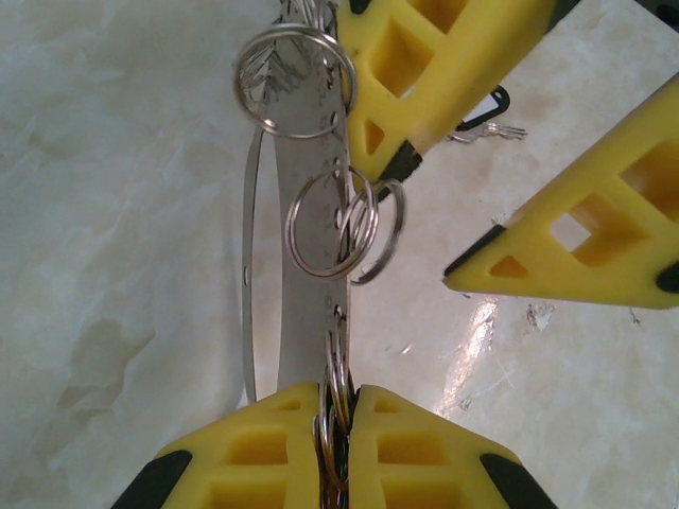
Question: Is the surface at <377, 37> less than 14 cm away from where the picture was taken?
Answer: yes

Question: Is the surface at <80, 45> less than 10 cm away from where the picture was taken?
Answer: no

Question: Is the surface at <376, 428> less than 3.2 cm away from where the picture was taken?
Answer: no

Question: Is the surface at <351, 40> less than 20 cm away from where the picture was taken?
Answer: yes

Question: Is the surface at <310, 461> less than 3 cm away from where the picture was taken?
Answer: no

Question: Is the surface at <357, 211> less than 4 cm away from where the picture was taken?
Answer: no

